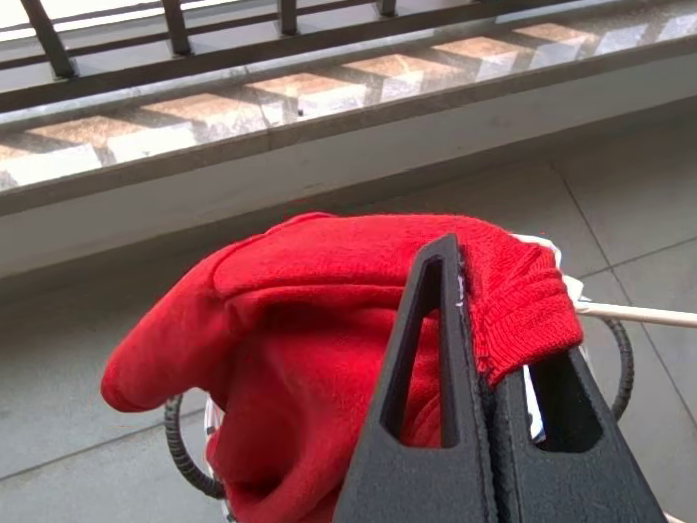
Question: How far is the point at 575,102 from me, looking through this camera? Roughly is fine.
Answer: ~43 inches

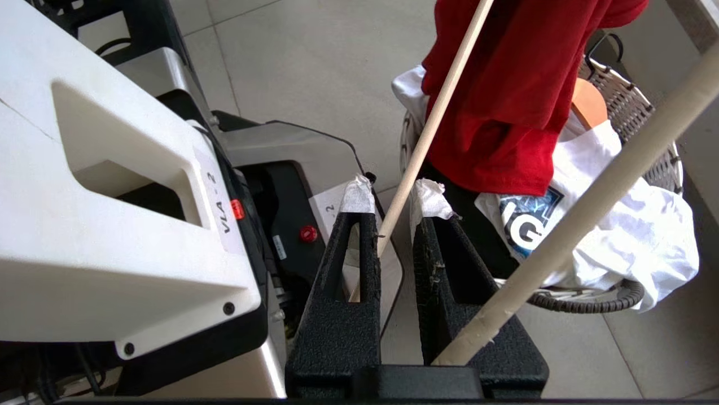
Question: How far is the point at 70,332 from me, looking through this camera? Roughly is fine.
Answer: ~9 inches

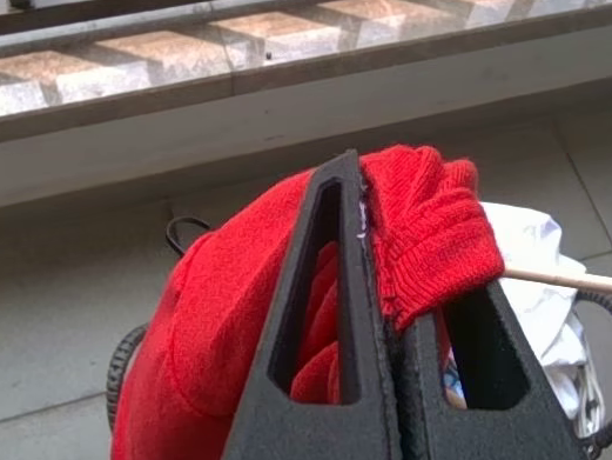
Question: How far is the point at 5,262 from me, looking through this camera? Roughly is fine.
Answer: ~38 inches

